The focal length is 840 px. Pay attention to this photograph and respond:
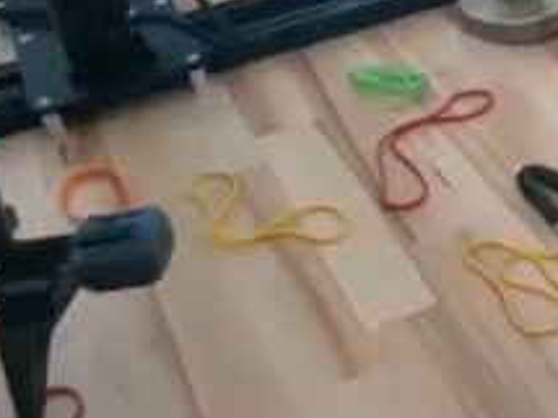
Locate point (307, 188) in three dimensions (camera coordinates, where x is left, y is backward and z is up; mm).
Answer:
(-20, -544, 12)

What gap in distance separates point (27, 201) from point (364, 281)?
245 mm

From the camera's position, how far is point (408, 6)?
0.702 metres

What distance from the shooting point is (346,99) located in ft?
2.031

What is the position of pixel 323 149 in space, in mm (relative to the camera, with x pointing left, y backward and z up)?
(-31, -574, 39)

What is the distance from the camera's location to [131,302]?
493mm

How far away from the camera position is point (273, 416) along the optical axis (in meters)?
0.406

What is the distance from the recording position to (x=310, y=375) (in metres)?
0.422

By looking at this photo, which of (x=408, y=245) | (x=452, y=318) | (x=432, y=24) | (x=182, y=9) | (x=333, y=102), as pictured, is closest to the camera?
(x=452, y=318)

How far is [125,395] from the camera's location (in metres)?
0.438

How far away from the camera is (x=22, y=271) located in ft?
1.259

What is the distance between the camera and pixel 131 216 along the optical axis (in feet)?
1.265

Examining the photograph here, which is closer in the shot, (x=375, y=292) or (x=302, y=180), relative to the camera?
(x=375, y=292)

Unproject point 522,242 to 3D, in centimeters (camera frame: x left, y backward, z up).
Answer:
(-13.8, -46.5, -1.8)

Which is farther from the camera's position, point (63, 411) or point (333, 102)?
point (333, 102)

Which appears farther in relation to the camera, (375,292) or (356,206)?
(356,206)

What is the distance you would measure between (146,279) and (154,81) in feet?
1.040

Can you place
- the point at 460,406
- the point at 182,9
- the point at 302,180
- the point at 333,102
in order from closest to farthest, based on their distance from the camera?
the point at 460,406 → the point at 302,180 → the point at 333,102 → the point at 182,9

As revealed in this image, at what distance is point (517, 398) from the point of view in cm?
38.1

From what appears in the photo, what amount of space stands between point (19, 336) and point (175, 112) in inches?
11.68

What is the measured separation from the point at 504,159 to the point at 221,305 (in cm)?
20.1

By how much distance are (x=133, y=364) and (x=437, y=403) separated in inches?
6.38

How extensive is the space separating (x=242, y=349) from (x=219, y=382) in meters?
0.024
